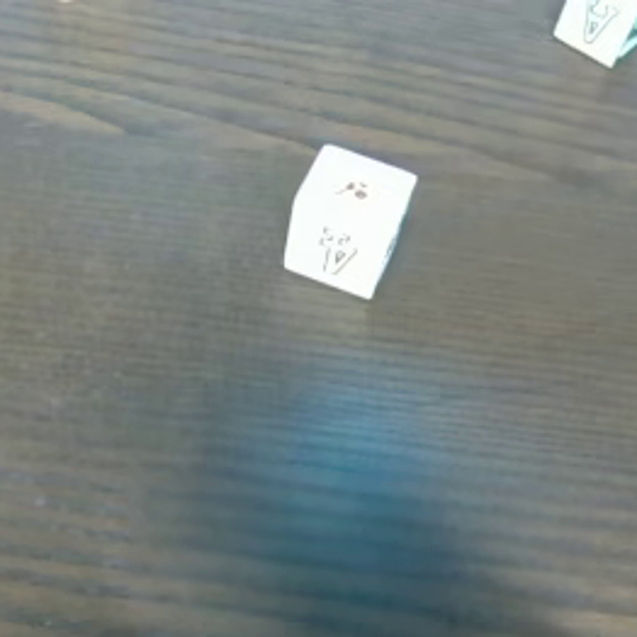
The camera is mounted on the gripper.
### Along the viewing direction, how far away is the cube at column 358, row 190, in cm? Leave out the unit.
23.1

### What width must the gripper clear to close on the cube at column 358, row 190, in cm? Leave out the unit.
3.1

